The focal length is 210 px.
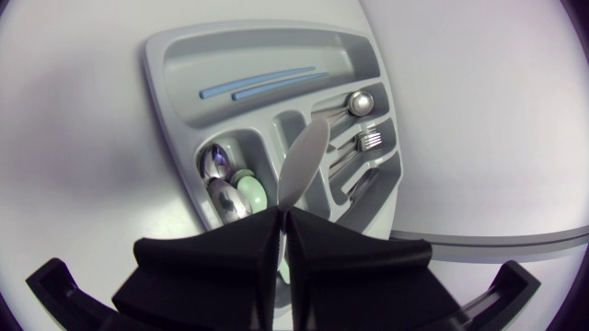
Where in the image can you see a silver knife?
[304,165]

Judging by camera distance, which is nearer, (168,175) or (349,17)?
(168,175)

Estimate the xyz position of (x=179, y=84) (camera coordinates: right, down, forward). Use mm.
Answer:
(-91, -61, 157)

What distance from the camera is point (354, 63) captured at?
354 mm

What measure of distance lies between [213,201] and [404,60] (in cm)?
61.4

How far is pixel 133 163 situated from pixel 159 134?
1.25 inches

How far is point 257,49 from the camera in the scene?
21.1cm

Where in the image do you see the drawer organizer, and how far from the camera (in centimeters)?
(175,55), 14.1 centimeters

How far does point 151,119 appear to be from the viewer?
0.464 ft

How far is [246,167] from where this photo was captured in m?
0.192

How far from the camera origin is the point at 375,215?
29.2 cm

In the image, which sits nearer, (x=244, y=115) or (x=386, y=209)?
(x=244, y=115)

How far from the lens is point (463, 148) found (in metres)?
0.465

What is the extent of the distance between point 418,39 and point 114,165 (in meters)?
0.682

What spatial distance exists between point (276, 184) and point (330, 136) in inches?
5.11

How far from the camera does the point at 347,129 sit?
29.9 cm

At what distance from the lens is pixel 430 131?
1.736 feet

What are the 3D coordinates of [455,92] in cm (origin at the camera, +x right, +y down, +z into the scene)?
(47.6, -17.7, 42.7)

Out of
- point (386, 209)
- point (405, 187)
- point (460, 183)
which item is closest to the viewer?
point (386, 209)
